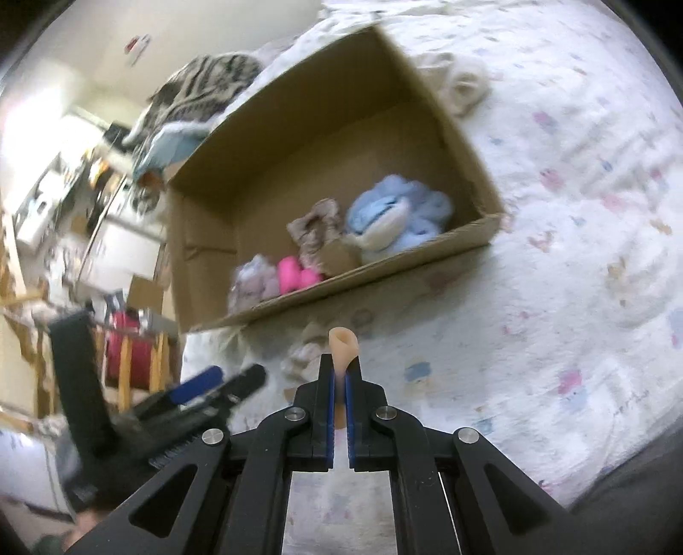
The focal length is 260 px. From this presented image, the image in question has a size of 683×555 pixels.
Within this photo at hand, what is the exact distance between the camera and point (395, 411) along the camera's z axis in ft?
0.26

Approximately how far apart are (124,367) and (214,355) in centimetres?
150.3

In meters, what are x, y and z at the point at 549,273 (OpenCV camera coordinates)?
(0.139, -0.015, 0.134)

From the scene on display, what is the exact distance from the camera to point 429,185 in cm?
20.6

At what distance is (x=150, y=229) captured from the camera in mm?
2244

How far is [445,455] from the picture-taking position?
0.06m

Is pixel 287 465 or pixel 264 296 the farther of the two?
pixel 264 296

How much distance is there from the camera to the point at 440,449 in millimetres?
66

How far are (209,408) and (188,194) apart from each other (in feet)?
0.85

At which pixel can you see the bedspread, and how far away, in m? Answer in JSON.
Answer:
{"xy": [555, 299], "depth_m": 0.126}

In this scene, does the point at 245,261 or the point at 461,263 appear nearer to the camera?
the point at 461,263

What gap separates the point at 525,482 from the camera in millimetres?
42

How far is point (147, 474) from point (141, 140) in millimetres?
1385

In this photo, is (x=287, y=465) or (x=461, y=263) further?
(x=461, y=263)

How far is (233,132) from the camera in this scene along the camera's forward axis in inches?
8.26

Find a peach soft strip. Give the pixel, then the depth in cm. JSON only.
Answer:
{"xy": [342, 344], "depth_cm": 11.8}

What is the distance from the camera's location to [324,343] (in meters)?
0.22

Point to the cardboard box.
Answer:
(342, 286)

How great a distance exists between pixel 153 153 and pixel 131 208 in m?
2.49

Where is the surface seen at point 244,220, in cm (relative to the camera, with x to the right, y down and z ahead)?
(-12.4, -9.8, 31.9)
